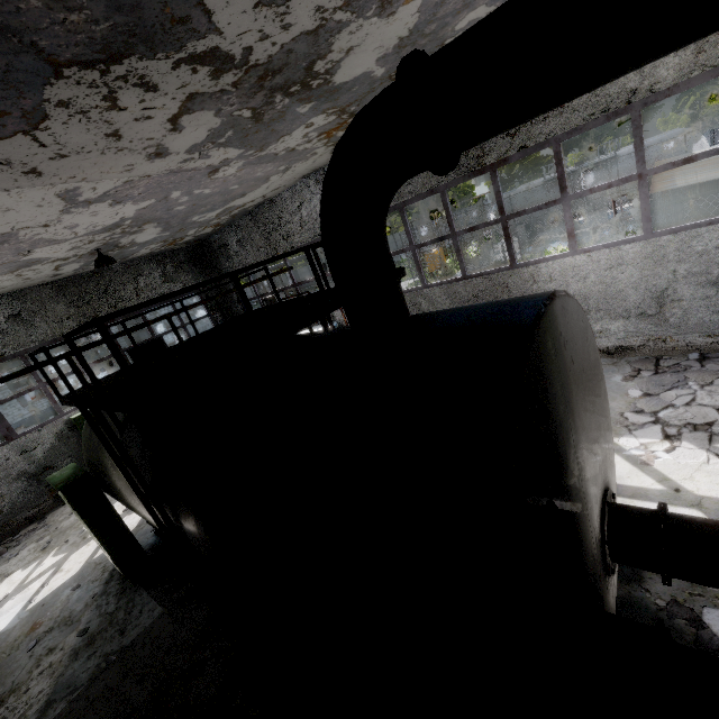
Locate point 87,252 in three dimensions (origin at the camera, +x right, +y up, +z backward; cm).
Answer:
(-780, 307, -1030)

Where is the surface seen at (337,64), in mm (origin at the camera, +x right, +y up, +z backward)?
(-312, 4198, -5117)

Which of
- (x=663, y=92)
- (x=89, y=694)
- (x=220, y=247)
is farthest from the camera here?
(x=220, y=247)

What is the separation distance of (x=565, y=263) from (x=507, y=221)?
1657mm

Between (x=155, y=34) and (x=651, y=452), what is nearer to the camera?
(x=155, y=34)

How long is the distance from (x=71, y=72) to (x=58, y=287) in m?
12.0

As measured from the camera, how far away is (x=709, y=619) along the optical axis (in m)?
3.58

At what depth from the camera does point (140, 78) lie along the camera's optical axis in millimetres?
3828

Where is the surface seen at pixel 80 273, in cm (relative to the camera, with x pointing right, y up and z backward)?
(-1008, 310, -1298)

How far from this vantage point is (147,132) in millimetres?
4977

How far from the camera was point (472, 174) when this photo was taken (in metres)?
8.59

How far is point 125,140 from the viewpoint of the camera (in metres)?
4.99

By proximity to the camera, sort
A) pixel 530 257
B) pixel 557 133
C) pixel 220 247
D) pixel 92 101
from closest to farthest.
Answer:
pixel 92 101, pixel 557 133, pixel 220 247, pixel 530 257

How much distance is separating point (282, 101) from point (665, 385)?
852 cm

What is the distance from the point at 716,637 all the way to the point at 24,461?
16.4 m

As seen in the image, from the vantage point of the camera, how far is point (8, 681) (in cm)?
600

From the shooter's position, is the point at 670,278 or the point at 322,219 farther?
the point at 670,278

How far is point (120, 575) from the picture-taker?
7.54 metres

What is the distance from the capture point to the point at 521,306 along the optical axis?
2625 mm

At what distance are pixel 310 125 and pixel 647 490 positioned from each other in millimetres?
8440

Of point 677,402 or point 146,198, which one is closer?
point 677,402

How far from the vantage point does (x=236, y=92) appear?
4.84 metres

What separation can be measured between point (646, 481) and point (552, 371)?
4.27m
